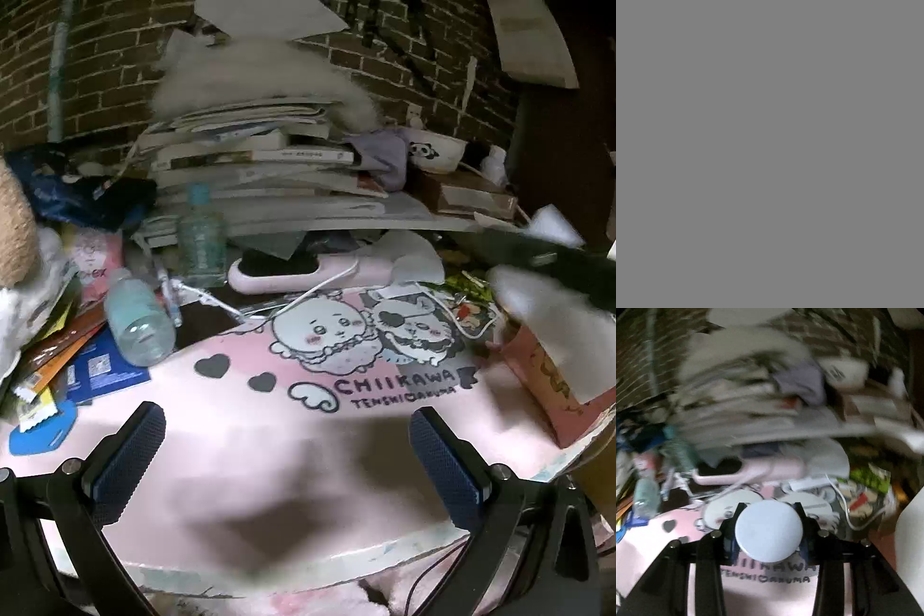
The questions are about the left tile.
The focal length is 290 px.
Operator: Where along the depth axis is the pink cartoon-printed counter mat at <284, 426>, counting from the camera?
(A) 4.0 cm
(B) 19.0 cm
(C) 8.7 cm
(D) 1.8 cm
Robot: B
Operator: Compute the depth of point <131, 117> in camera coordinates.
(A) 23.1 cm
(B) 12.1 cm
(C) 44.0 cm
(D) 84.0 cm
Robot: C
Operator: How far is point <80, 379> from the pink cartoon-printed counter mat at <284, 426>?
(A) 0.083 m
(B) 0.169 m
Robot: B
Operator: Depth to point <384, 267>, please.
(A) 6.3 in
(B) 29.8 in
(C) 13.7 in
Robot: C
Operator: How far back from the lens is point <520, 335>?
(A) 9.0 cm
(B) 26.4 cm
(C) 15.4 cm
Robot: B
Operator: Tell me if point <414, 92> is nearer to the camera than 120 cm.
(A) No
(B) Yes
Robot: B
